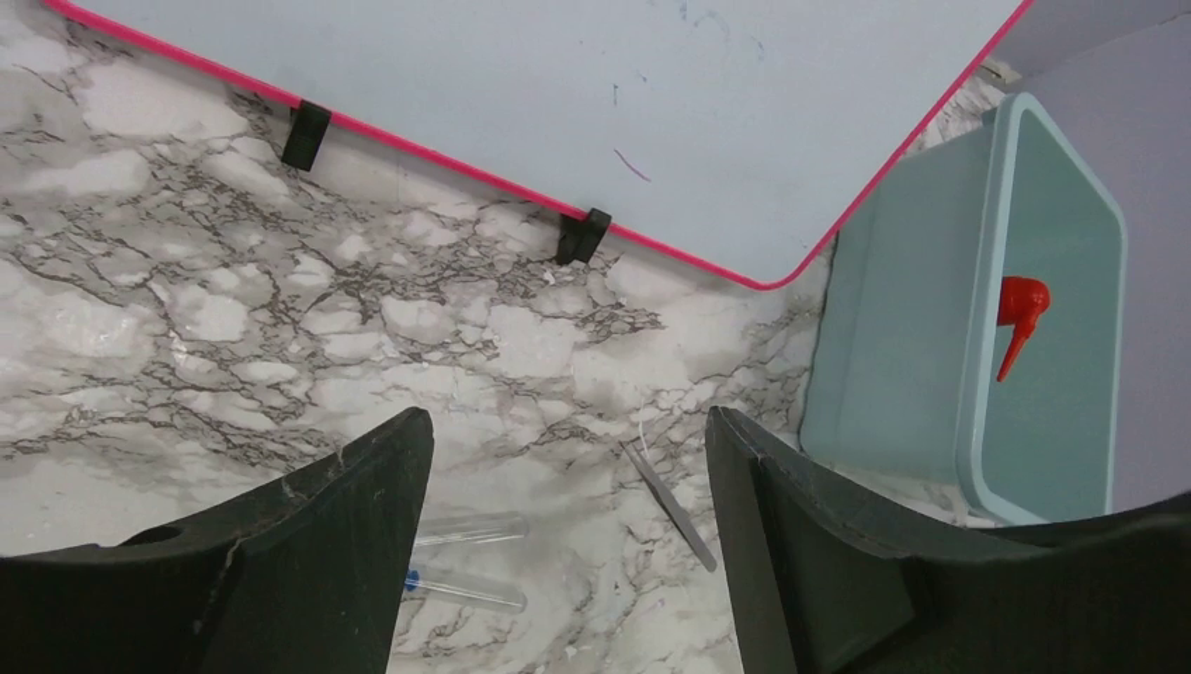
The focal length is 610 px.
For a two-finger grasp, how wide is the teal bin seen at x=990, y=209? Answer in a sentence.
I'd say 23.6 cm.
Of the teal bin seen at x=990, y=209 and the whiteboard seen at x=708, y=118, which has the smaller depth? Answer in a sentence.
The whiteboard is closest.
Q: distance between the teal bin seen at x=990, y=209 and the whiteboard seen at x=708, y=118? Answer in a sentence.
My estimate is 20.6 cm.
